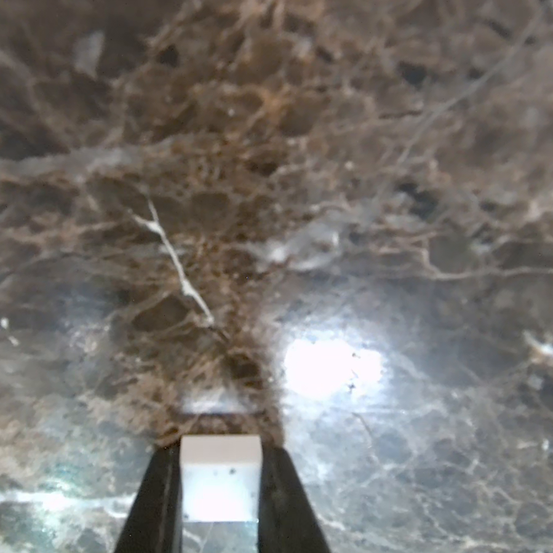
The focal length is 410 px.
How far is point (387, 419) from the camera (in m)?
0.092
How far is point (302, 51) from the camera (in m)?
0.064
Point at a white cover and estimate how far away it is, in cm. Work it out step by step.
Pixel: (218, 485)
Edges: (220, 435), (220, 522)
Apparent span = 522 − 435 = 87 px
True span ≈ 1.8 cm
Depth = focal length × true span ÷ apparent span = 410 × 1.8 ÷ 87 = 8.5 cm
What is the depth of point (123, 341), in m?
0.083
